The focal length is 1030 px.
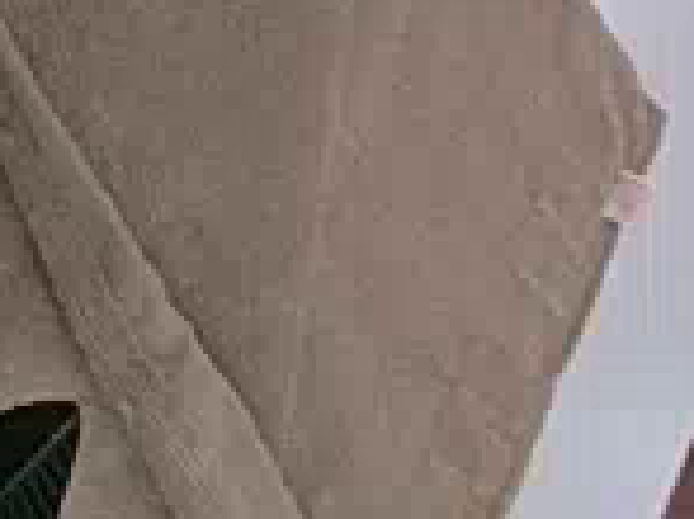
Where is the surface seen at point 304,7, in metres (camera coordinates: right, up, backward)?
(-0.013, 0.083, -0.335)

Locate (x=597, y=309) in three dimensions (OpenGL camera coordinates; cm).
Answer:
(12.5, -2.5, -50.6)

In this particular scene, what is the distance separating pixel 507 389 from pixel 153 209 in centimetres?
20.1

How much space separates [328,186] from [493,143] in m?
0.094

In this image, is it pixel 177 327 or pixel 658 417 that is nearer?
pixel 177 327

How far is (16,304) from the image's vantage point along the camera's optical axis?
0.963 feet

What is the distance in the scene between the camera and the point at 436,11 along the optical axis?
15.10 inches

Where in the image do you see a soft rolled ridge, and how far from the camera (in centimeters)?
[153,346], 31.5 centimeters

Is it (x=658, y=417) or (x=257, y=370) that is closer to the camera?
(x=257, y=370)

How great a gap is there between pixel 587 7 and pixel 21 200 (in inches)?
10.94

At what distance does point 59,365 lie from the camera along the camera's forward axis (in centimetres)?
30.6

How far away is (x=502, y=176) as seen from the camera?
43.0cm

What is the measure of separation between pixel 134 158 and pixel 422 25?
0.127 metres

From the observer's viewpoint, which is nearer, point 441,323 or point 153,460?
point 153,460

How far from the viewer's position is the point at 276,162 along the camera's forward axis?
340 millimetres

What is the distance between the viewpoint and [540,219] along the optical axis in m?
0.454

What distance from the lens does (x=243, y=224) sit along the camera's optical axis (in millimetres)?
338

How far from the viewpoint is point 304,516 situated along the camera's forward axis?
374mm
